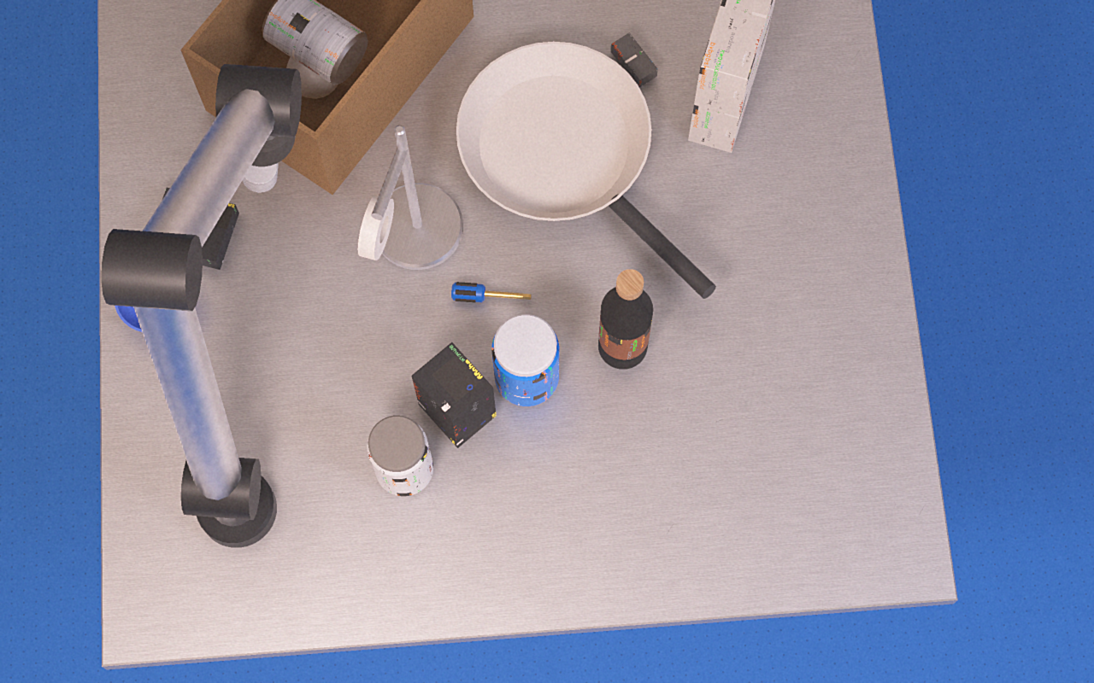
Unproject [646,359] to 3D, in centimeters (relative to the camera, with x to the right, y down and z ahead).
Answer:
(12.0, 2.2, 228.7)

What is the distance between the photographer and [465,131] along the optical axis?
2.344 m

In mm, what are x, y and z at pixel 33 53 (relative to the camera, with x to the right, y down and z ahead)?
(-905, -508, 3344)

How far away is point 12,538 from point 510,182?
1.213 m

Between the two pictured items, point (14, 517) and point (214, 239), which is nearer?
point (214, 239)

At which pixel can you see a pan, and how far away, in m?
[562, 140], 2.370 m

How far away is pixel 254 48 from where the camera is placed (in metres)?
2.389

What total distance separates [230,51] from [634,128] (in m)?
0.507

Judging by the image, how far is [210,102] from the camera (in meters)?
2.343

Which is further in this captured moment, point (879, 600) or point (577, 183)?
point (577, 183)

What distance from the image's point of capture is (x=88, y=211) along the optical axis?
3.253 m

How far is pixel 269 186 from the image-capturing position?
2.112m

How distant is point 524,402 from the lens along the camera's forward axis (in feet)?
7.374

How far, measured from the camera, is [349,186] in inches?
92.80

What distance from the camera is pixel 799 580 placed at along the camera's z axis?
2205 millimetres

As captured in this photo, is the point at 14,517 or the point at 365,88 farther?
the point at 14,517

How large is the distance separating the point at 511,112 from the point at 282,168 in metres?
0.295

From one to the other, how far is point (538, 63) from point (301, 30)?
12.09 inches
